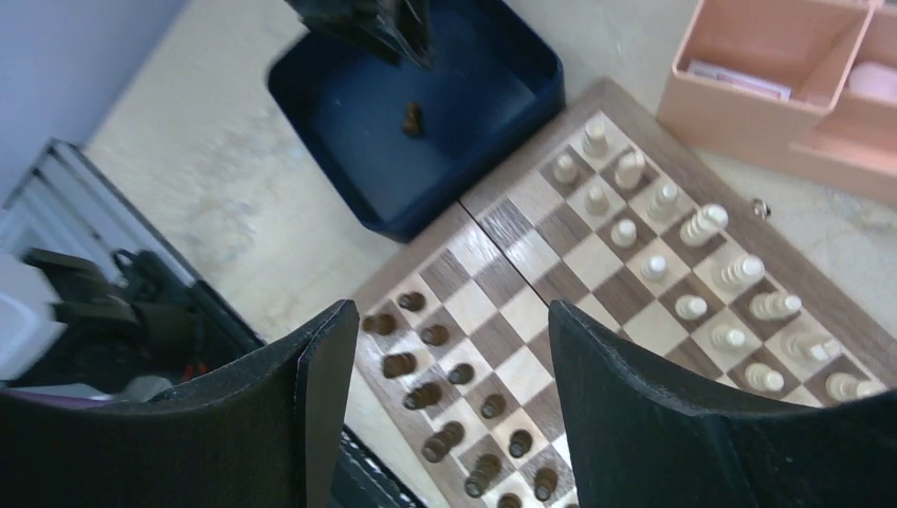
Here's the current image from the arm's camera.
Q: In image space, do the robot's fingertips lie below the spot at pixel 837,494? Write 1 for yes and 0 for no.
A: 0
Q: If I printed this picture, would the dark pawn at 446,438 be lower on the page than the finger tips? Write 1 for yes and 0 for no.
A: 1
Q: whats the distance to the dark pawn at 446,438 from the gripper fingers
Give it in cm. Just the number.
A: 17.6
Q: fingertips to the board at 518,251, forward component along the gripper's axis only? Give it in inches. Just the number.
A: 5.2
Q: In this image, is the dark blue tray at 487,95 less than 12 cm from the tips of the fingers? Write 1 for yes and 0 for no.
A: 0
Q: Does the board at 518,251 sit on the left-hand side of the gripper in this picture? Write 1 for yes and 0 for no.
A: 0
